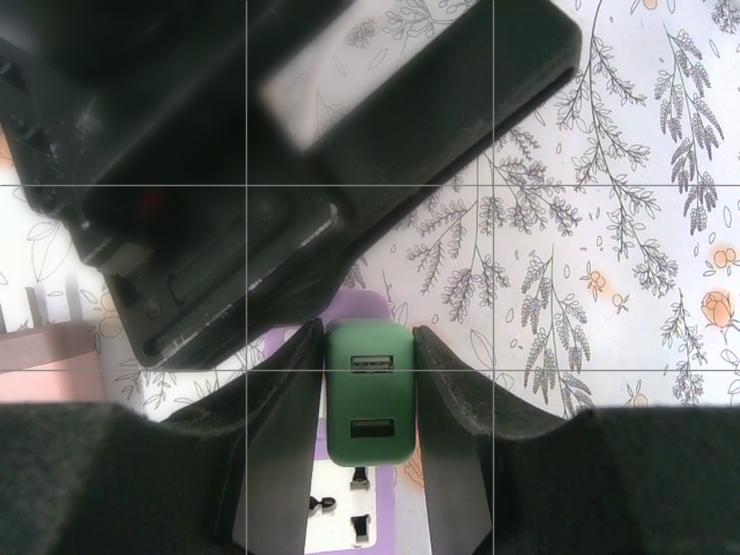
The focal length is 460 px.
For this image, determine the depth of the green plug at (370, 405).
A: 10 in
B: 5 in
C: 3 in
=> B
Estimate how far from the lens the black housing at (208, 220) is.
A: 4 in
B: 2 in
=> A
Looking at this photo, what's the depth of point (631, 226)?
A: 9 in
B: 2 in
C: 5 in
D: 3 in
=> A
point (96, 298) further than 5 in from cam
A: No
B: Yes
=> B
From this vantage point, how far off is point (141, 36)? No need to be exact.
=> 3 in
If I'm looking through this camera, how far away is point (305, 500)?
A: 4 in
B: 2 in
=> A
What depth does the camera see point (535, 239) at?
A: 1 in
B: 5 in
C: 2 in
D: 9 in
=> D
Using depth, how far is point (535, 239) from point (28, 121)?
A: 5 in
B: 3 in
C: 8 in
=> C
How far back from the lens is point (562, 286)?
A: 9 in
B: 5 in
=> A
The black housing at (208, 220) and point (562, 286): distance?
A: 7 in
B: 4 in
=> A
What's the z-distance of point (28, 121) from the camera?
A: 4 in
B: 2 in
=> A
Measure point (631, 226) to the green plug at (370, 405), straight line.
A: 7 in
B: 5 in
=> A
